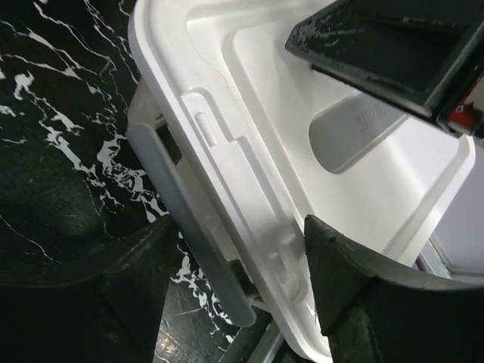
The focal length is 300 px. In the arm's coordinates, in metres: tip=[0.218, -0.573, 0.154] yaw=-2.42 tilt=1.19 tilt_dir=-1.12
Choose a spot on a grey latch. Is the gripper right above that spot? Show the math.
Grey latch: pixel (189, 219)
Going straight down, the gripper lands at: (239, 222)
Offset right in the picture ≈ -0.025 m
Offset up in the picture ≈ 0.000 m
Picture right, in the arm's axes = (cos(yaw), sin(yaw)) = (cos(-2.42), sin(-2.42)) = (-0.751, -0.661)
Picture up, in the arm's axes = (-sin(yaw), cos(yaw)) = (0.661, -0.751)
Move = offset right × picture right + offset up × picture up = -0.025 × (-0.751, -0.661) + 0.000 × (0.661, -0.751) = (0.019, 0.017) m
Goal = tip + move = (0.218, -0.573) + (0.019, 0.017) = (0.237, -0.556) m
Distance to move = √(0.019² + 0.017²) = 0.025 m
Lined up (within 0.02 m)? 0.025 ≥ 0.02, so no
